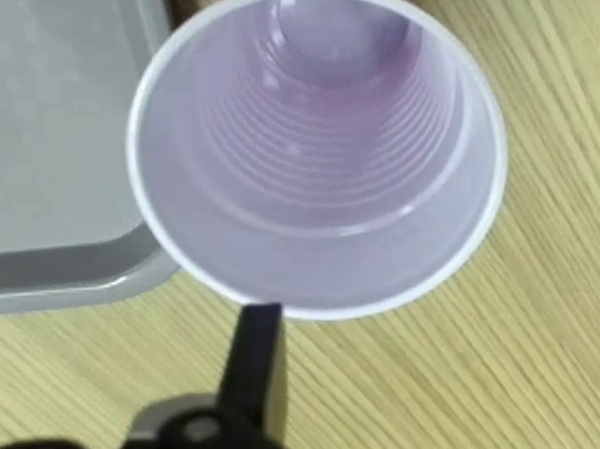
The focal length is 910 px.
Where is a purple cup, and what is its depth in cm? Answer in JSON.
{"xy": [320, 149], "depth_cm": 29.1}
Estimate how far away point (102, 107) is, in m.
0.34
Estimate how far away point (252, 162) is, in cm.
27.2
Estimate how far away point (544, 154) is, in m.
0.35
